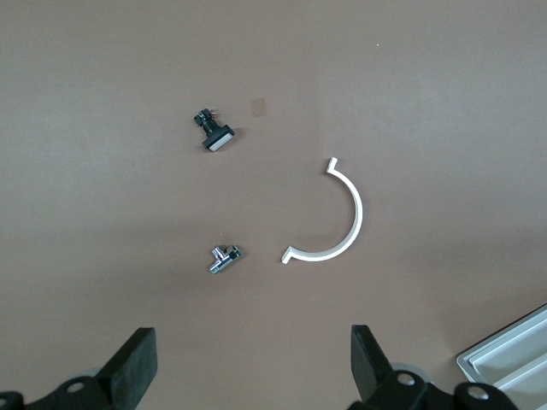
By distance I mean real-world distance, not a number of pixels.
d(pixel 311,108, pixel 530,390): 54.8 centimetres.
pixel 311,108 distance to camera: 54.0 centimetres.
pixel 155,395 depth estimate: 61.5 centimetres.
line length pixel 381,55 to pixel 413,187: 22.1 centimetres.
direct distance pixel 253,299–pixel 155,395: 26.8 centimetres.
